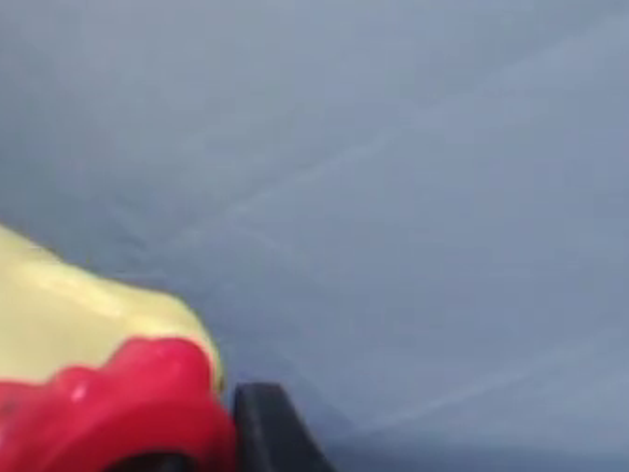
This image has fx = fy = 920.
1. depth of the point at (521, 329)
24 inches
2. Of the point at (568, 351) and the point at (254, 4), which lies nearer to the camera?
The point at (254, 4)
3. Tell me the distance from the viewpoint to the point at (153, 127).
21 inches
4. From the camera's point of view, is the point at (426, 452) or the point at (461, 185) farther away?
The point at (426, 452)
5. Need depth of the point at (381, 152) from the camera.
21 inches
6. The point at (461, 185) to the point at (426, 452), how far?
11 inches
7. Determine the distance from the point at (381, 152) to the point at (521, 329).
6 inches
